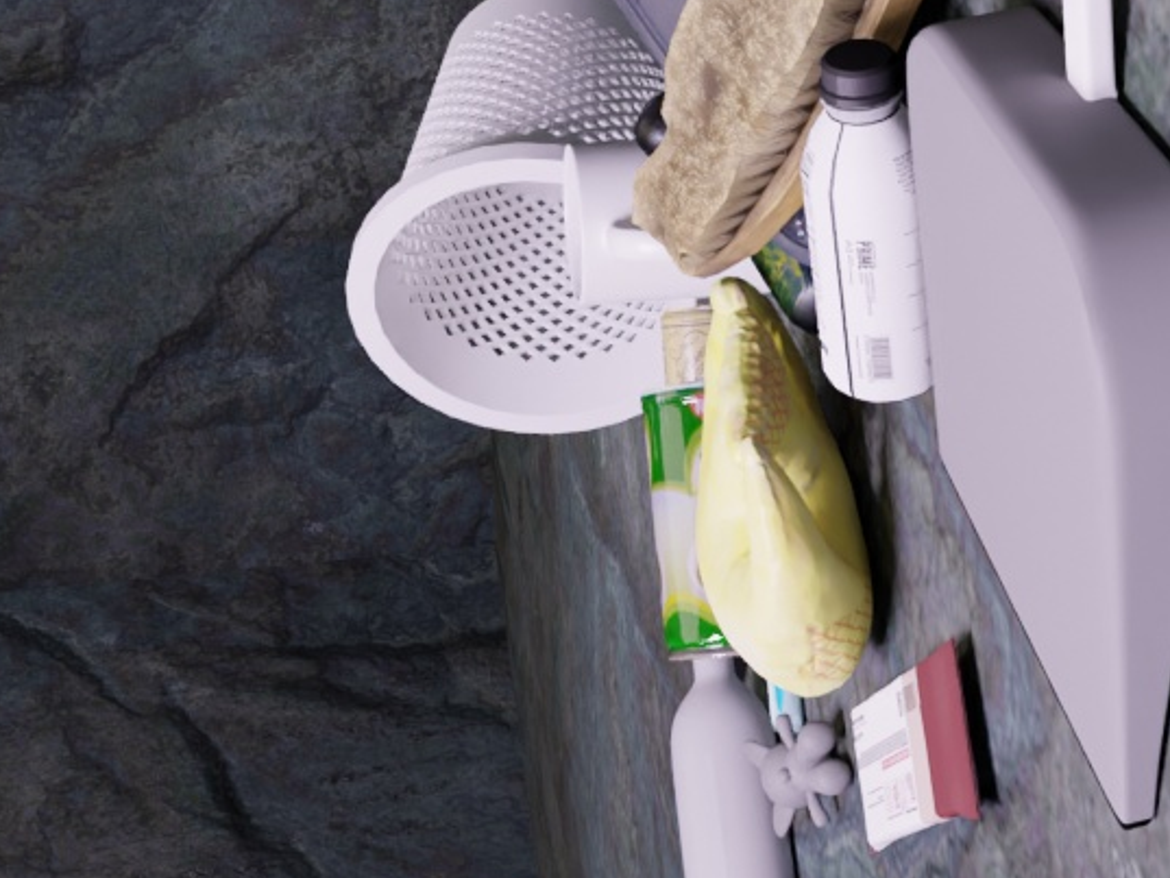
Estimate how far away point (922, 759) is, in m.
0.691
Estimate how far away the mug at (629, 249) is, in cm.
89.0
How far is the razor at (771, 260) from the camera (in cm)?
80.6
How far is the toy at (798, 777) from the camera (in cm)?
87.0
